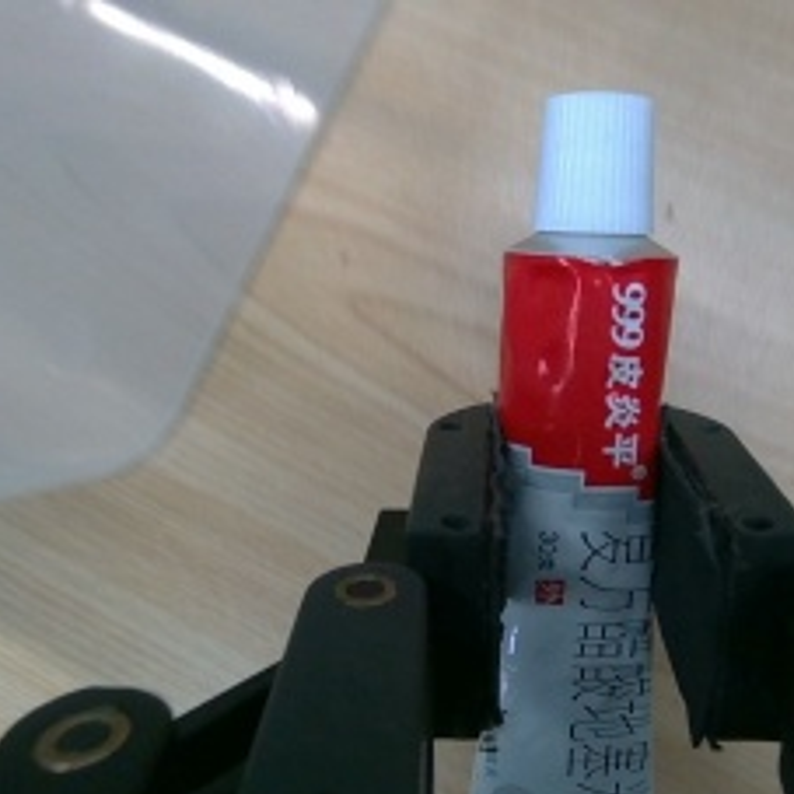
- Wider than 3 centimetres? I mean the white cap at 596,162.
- nope
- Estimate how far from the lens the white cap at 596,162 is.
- 9.1 centimetres
